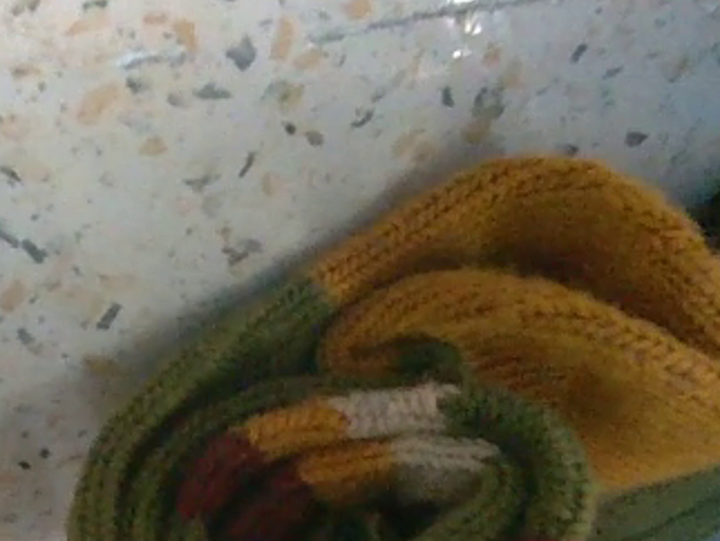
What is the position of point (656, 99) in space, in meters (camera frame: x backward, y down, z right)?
(-0.098, -0.018, 0.030)

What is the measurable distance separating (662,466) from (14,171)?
0.075 meters

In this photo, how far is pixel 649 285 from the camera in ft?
0.303

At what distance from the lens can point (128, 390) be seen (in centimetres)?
8.6

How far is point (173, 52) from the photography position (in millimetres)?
68

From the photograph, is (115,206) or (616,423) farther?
(616,423)

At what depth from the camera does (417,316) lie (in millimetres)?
87

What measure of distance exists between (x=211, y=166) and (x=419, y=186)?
2.3cm

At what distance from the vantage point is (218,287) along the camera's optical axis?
0.084 metres

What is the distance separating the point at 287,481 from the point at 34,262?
1.23 inches

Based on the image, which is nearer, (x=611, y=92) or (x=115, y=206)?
(x=115, y=206)

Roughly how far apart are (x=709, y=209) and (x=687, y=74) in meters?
0.022

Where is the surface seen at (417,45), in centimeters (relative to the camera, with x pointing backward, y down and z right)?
(-7.9, -1.9, 0.5)

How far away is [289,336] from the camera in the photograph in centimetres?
8.7

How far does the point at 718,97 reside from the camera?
10.3 centimetres

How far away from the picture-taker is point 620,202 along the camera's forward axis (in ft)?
0.290

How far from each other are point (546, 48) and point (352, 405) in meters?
0.038

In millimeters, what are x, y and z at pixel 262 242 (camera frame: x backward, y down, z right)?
(-83, -3, -9)

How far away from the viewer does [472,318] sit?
0.088 m
